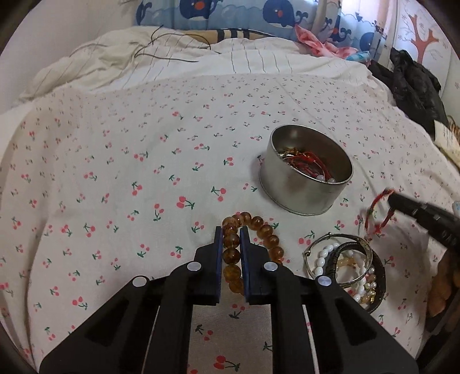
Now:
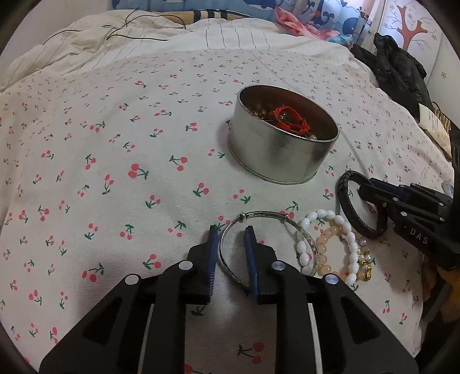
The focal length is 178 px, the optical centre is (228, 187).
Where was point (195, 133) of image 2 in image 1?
[232, 168]
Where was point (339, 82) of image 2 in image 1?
[358, 107]
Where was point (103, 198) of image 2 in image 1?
[154, 223]
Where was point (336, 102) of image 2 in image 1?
[354, 132]
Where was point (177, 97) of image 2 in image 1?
[212, 131]
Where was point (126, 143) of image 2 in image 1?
[171, 175]
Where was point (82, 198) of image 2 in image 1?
[133, 221]
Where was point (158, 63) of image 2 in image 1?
[189, 90]
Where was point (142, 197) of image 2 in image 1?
[189, 224]
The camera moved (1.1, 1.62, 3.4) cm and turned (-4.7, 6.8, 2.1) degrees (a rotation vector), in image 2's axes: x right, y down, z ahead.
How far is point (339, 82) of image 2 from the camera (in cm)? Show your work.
Same point in image 1: (358, 107)
Lens distortion: too large to triangulate
Depth by eye ≈ 33.3 cm
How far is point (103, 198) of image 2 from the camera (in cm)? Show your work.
Same point in image 1: (154, 223)
Lens distortion: too large to triangulate
Depth by eye ≈ 11.6 cm
